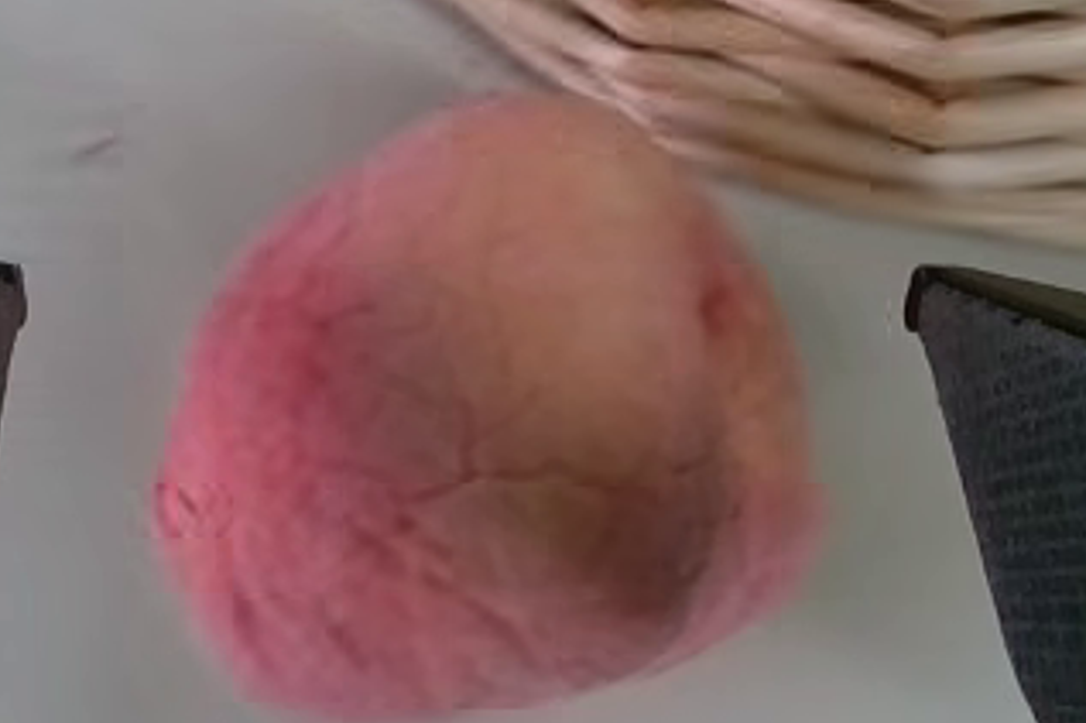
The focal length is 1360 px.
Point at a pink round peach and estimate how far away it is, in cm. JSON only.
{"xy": [491, 406], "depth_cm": 11.5}
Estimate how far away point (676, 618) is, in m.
0.112
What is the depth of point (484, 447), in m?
0.113
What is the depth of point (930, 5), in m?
0.122
